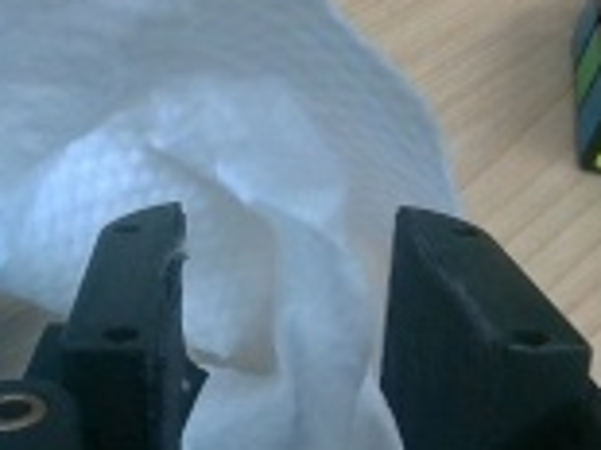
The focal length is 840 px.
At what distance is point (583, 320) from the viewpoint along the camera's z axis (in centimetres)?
18.1

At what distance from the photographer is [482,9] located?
0.251 m

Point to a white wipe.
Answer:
(164, 118)

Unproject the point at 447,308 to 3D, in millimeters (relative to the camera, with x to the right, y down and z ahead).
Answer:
(14, 8, 86)

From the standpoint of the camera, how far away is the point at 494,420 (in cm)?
7.7

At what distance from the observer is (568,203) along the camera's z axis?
7.98 inches

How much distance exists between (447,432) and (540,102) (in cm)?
15.8

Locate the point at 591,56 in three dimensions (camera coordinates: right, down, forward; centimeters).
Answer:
(7.2, -4.2, 22.0)

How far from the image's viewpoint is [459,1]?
25.3 centimetres

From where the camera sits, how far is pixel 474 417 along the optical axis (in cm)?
7.9

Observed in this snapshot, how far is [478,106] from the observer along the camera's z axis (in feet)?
0.728

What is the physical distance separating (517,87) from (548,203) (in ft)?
0.137

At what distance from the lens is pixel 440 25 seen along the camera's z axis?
244 millimetres
